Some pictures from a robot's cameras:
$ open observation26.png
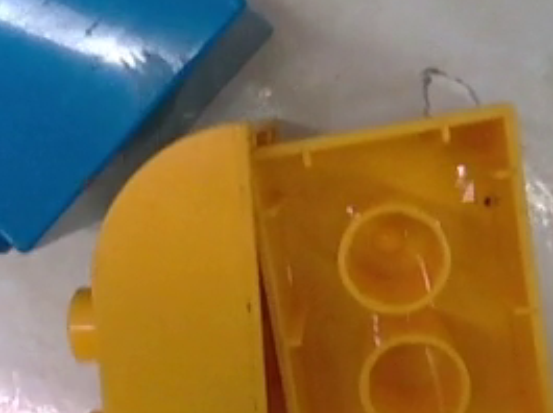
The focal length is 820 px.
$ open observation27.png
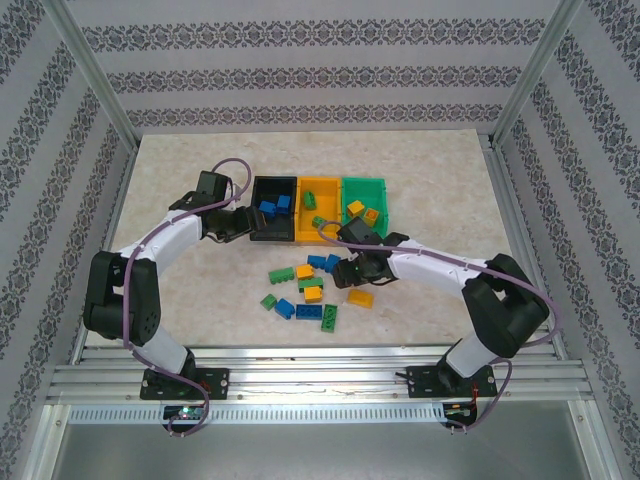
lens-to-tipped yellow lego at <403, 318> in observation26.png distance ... 10.0 cm.
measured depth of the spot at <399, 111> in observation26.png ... 11.8 cm.
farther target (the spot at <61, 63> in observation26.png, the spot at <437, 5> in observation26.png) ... The spot at <437, 5> in observation26.png.
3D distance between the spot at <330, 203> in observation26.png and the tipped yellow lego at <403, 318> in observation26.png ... 1.6 cm.
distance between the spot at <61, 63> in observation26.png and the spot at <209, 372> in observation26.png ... 3.8 cm.
